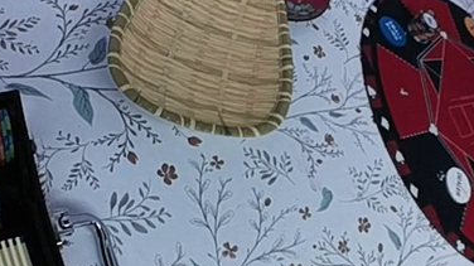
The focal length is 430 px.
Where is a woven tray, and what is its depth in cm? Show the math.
Pixel: (199, 52)
Edge pixels: (121, 8), (291, 78)
Apparent size = √((291 - 121)² + (78 - 8)²) = 184 px
Actual size ≈ 16.5 cm
Distance from the camera = focal length × actual size / apparent size = 430 × 16.5 / 184 = 38.6 cm
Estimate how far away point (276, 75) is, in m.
0.397
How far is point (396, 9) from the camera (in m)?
0.601
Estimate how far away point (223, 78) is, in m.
0.392
